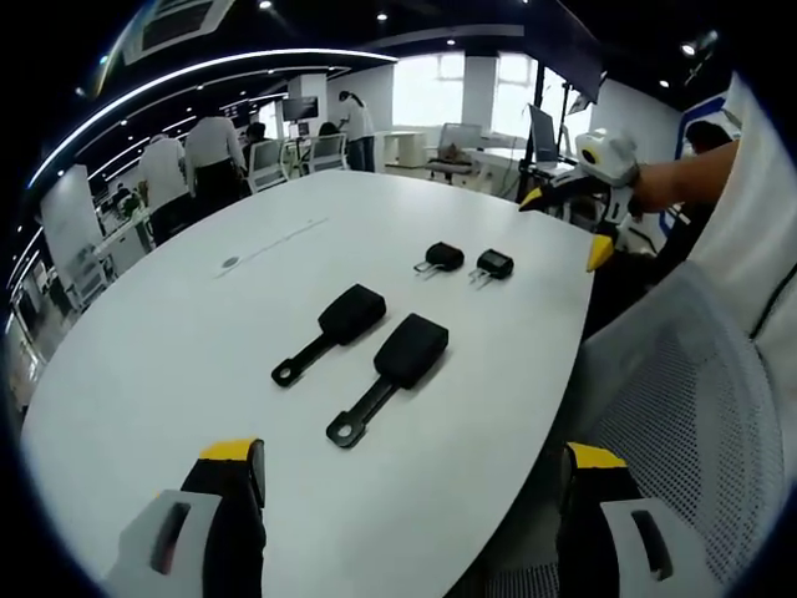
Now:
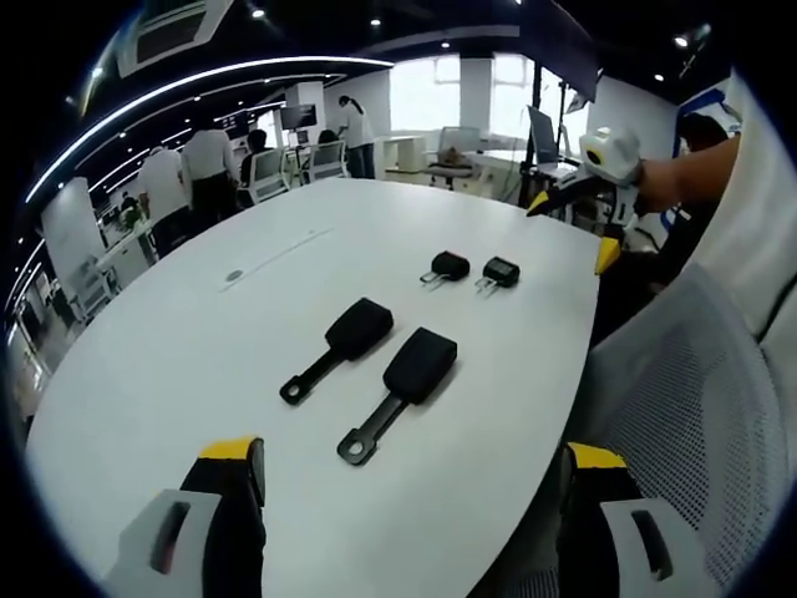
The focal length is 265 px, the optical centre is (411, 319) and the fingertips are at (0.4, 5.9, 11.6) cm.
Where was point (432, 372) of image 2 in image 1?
[423, 358]
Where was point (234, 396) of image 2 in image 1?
[227, 380]
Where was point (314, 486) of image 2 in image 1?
[303, 469]
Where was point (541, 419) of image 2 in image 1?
[531, 409]
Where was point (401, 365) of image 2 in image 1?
[392, 350]
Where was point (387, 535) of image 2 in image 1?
[375, 520]
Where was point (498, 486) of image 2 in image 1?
[487, 475]
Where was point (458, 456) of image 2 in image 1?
[447, 442]
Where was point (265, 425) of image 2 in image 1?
[257, 410]
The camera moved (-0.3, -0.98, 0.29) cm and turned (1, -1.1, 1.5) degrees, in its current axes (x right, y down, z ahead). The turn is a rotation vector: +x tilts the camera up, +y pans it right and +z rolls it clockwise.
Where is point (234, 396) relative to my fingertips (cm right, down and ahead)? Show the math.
In image 1: (227, 380)
Lens distortion: too large to triangulate
Depth ~ 23.9 cm
Right of the camera ~ -19.8 cm
Down from the camera ~ 8.6 cm
From the fingertips = (right, down, depth) - fingertips = (-19.8, 8.6, 23.9) - (0.4, 5.9, 11.6) = (-20.2, 2.7, 12.3) cm
Between the fingers? no
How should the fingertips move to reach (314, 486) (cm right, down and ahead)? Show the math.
In image 1: (303, 469)
Lens distortion: too large to triangulate
Depth ~ 18.0 cm
Right of the camera ~ -8.2 cm
Down from the camera ~ 14.1 cm
From the fingertips = (right, down, depth) - fingertips = (-8.2, 14.1, 18.0) - (0.4, 5.9, 11.6) = (-8.6, 8.2, 6.4) cm
Between the fingers? no
